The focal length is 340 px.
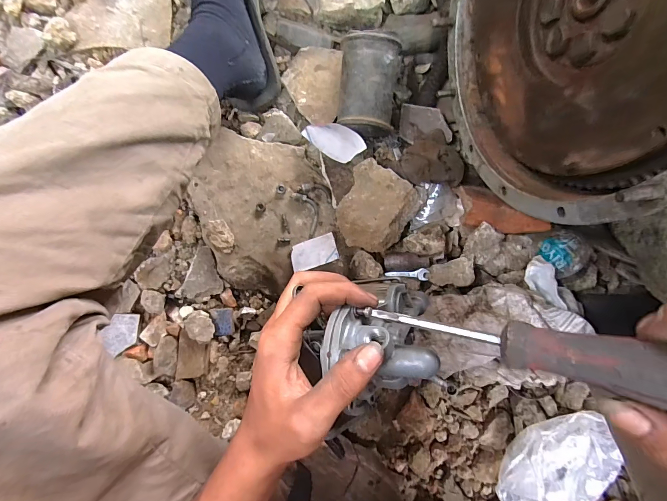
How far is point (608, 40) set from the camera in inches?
10.21

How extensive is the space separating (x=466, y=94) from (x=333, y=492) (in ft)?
1.795

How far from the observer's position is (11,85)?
482 millimetres

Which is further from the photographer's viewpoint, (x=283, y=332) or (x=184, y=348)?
(x=184, y=348)

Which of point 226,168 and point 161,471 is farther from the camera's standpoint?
point 226,168

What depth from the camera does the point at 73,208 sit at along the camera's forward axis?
0.728 feet

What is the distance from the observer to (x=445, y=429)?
527mm

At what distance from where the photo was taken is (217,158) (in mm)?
483

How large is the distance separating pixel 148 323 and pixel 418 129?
0.496 m

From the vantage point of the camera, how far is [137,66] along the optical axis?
0.316 metres

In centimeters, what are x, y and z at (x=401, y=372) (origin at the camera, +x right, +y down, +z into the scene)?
(4.4, 7.9, 21.6)

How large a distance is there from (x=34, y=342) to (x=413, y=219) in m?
0.432

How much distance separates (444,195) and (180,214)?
39.2cm

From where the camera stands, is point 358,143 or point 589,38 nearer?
point 589,38

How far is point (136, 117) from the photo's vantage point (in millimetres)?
281

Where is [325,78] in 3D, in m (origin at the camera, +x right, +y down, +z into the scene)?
(-0.012, -0.255, 0.498)

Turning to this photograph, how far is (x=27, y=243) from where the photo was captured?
0.196 meters

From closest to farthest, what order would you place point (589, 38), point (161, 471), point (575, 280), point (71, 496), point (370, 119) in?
point (71, 496), point (161, 471), point (589, 38), point (370, 119), point (575, 280)

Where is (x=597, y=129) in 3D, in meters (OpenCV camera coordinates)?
(0.207, -0.095, 0.263)

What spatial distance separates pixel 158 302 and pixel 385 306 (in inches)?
14.29

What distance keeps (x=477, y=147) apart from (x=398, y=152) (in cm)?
12.9

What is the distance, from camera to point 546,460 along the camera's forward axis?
480 mm

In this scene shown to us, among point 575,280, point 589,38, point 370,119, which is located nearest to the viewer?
point 589,38
